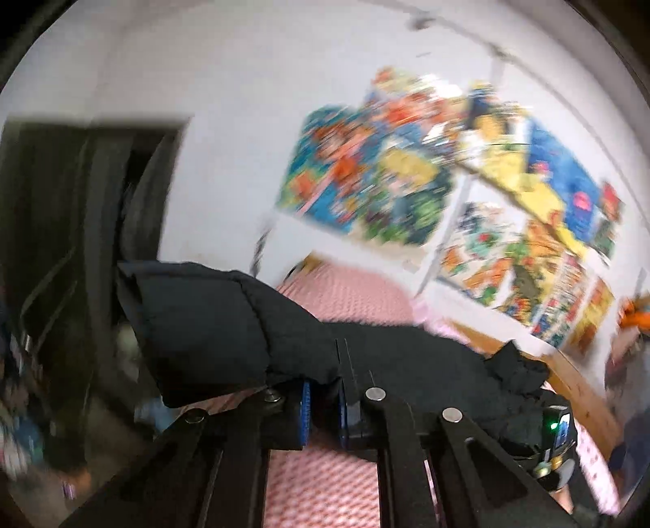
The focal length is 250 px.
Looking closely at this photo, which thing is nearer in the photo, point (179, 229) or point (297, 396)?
point (297, 396)

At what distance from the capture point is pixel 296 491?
5.14 inches

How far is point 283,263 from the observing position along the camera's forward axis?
2.692 feet

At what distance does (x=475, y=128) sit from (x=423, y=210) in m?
0.34

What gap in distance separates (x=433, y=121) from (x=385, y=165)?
0.738ft

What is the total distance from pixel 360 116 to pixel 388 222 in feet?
1.13

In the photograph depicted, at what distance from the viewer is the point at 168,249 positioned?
0.89 meters

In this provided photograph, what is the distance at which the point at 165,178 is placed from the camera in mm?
800

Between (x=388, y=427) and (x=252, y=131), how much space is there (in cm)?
87.3

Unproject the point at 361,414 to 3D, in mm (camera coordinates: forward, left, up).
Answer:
(71, -13, -42)

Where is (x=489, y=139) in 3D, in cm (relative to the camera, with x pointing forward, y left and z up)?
(56.7, -53.7, 45.6)

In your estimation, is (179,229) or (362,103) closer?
(362,103)

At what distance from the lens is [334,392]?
0.274 ft

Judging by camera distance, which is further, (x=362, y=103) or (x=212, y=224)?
(x=212, y=224)

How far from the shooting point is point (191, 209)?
82.1 cm

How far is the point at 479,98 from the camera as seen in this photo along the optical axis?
53.0 centimetres

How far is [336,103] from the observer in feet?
2.07
